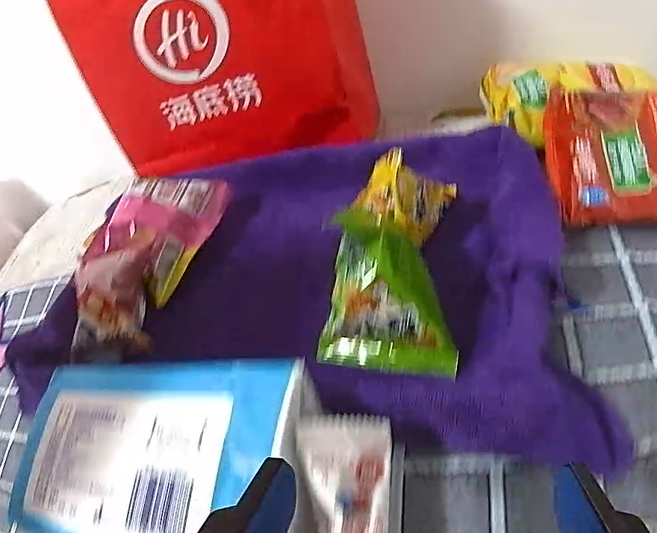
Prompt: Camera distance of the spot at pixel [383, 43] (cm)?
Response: Estimated at 41.1 cm.

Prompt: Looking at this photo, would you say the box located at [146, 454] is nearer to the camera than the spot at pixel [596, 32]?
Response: yes

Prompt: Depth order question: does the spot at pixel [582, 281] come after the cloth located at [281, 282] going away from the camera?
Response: no

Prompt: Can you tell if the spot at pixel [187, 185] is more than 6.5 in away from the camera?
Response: yes

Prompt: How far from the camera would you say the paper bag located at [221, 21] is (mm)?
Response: Estimated at 302 mm.

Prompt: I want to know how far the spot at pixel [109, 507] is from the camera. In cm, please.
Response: Close to 14.7 cm.

